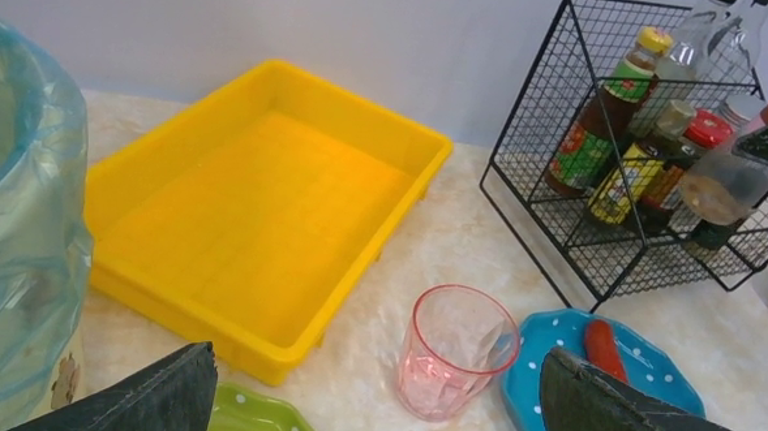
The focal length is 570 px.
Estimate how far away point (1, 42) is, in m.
0.260
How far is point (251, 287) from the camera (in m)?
0.509
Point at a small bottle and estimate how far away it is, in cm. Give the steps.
Pixel: (583, 154)
Edge pixels: (559, 193), (657, 30)
Span in pixels = sqrt((657 - 559)^2 + (193 - 30)^2) = 190 px
Real span ≈ 19.1 cm
Distance = focal length * real span / span in pixels = 570 * 19.1 / 190 = 57.3 cm
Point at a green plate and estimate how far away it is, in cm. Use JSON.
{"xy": [257, 425], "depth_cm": 41.2}
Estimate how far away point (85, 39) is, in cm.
63.3
